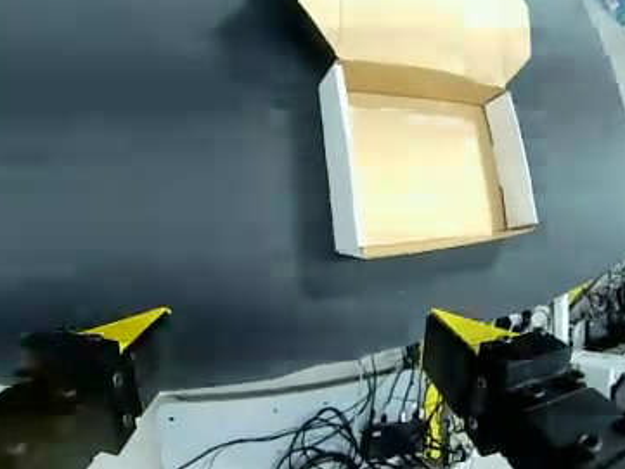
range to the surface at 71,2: 225 mm
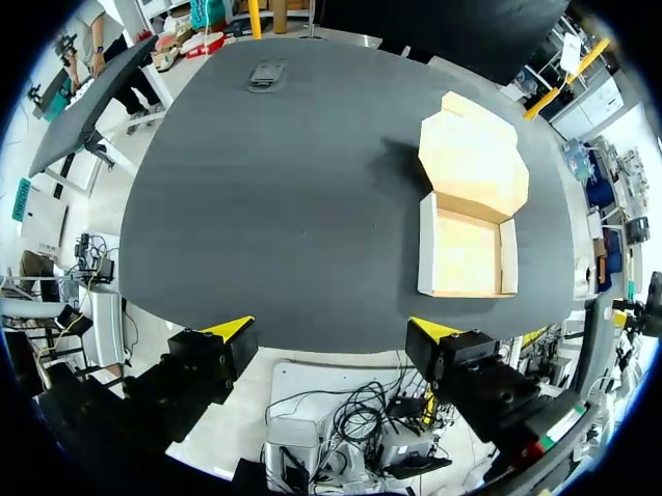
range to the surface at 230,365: 75 mm
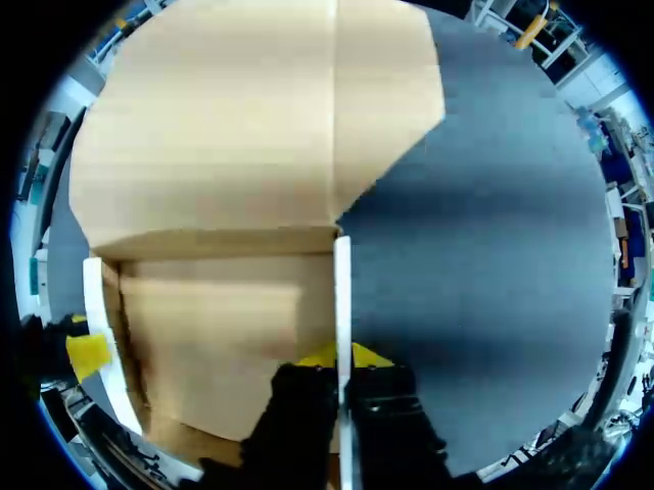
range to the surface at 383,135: 119 mm
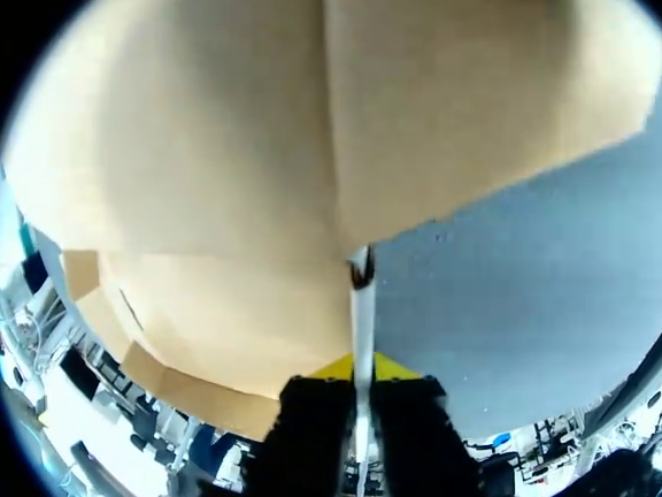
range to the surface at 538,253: 72 mm
